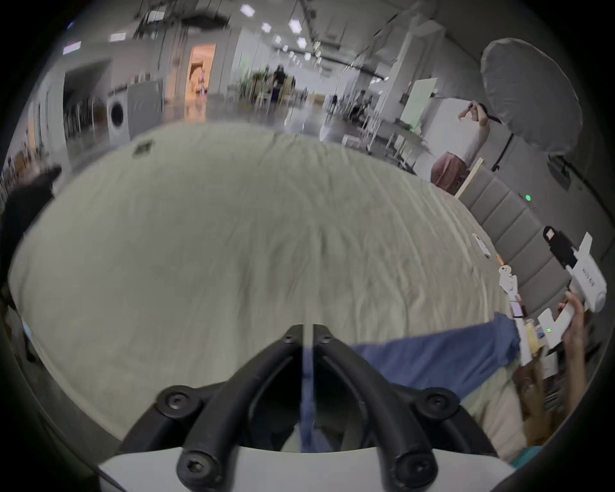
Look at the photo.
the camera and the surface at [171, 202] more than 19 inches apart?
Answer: No.
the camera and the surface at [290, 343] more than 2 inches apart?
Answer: Yes.
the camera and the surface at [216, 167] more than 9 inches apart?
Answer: Yes.
